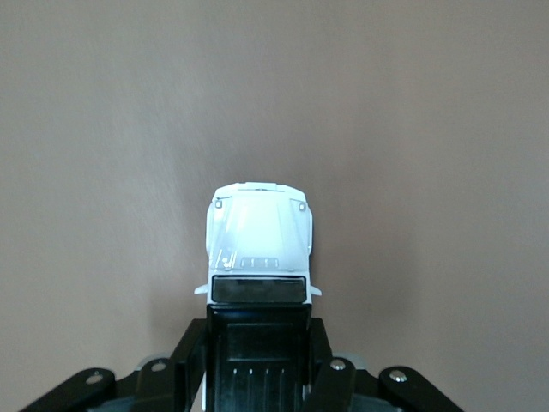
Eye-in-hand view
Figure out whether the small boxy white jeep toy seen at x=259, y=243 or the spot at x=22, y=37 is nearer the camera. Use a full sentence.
Measured from the camera, the closer of the spot at x=22, y=37 and the small boxy white jeep toy seen at x=259, y=243 is the small boxy white jeep toy seen at x=259, y=243.

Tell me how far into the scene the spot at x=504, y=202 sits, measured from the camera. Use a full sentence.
The z-distance from the camera to the spot at x=504, y=202 is 19.3 cm.

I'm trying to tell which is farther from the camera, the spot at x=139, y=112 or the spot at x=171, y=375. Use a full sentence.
Of the spot at x=139, y=112 and the spot at x=171, y=375, the more remote from the camera is the spot at x=139, y=112.

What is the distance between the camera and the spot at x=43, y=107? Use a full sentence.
The distance from the camera to the spot at x=43, y=107 comes out to 17.3 cm.

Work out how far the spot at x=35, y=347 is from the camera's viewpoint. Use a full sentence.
In camera coordinates, the spot at x=35, y=347 has a depth of 17.2 cm.

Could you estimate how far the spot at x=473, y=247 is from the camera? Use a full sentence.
The distance from the camera to the spot at x=473, y=247 is 19.1 cm.

